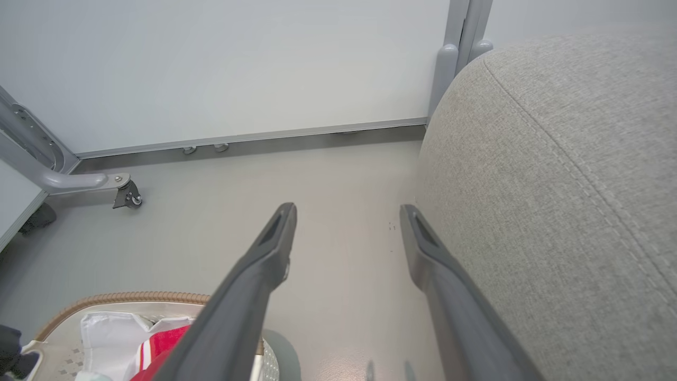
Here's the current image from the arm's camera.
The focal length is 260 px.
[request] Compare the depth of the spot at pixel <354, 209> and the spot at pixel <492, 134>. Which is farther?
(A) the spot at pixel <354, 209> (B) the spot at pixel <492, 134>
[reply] (A) the spot at pixel <354, 209>
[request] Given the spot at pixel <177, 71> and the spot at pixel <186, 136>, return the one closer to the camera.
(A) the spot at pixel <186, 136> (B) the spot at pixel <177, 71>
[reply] (B) the spot at pixel <177, 71>
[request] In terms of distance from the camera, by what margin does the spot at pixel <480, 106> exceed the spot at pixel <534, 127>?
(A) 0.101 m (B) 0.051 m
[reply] (B) 0.051 m
